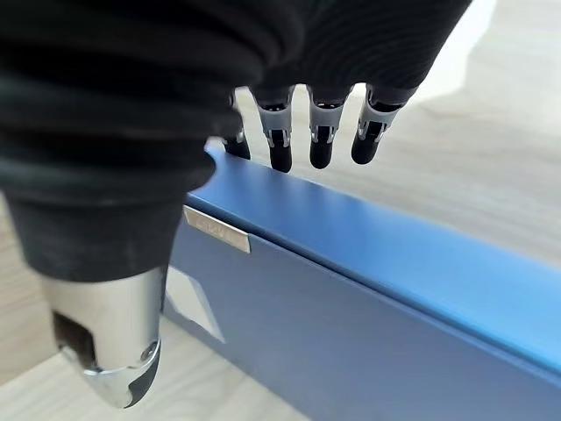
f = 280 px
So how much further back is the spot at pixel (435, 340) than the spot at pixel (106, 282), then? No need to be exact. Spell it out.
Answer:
Two centimetres.
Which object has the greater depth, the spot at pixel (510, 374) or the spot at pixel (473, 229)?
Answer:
The spot at pixel (473, 229).
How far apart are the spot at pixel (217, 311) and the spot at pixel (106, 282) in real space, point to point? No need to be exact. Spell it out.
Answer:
Eleven centimetres.
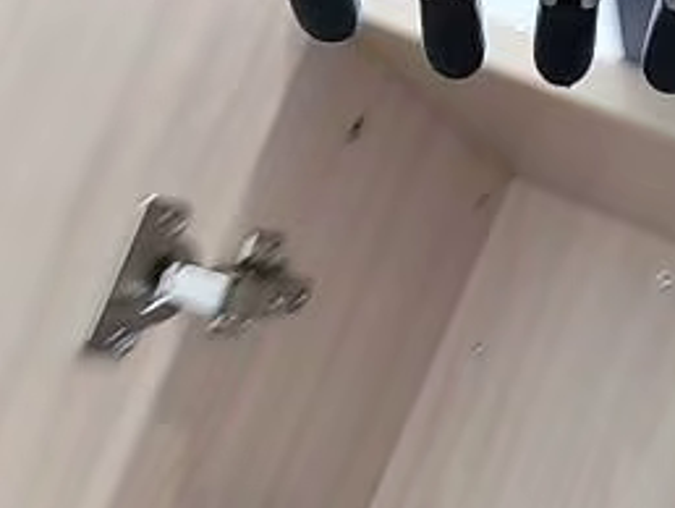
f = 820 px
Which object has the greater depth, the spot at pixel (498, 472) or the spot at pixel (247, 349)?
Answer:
The spot at pixel (498, 472).
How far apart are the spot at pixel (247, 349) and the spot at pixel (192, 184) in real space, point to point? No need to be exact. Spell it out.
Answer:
Nine centimetres.
